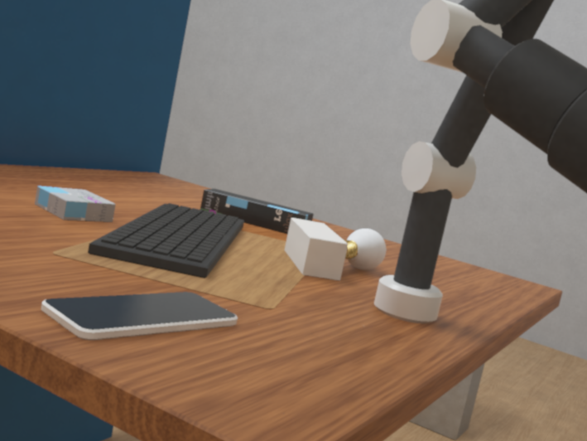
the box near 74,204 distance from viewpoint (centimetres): 90.3
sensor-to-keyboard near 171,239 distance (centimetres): 82.9
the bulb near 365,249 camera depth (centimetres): 94.8
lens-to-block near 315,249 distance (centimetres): 86.2
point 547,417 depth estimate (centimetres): 244.1
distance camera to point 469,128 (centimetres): 71.3
